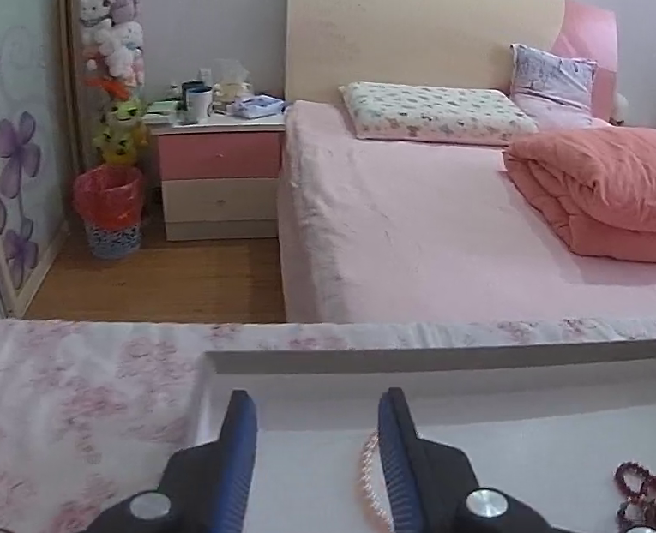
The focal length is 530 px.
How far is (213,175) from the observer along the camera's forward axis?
6.001 feet

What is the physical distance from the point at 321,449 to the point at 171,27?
2.02 meters

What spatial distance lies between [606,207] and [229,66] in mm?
1456

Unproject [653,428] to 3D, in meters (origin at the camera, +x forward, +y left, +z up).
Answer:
(0.264, -0.198, -0.097)

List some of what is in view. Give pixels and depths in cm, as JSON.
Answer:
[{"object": "shallow white tray", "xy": [458, 358], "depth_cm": 27.9}]

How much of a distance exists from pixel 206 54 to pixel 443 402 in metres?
1.98

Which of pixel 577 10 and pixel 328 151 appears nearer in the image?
pixel 328 151

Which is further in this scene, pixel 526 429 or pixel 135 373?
pixel 135 373

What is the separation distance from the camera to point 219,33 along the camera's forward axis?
191.0 centimetres

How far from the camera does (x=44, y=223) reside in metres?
1.70

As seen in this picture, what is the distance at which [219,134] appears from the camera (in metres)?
1.76

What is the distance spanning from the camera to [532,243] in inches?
45.26

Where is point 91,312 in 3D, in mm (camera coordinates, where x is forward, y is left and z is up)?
(1539, 745, -142)

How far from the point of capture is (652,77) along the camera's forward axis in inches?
86.12

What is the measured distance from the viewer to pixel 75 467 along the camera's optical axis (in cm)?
22.7

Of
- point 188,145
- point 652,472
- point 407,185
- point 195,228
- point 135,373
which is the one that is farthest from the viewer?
point 195,228

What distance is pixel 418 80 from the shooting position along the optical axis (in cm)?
200.8

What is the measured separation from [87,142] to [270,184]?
2.732ft
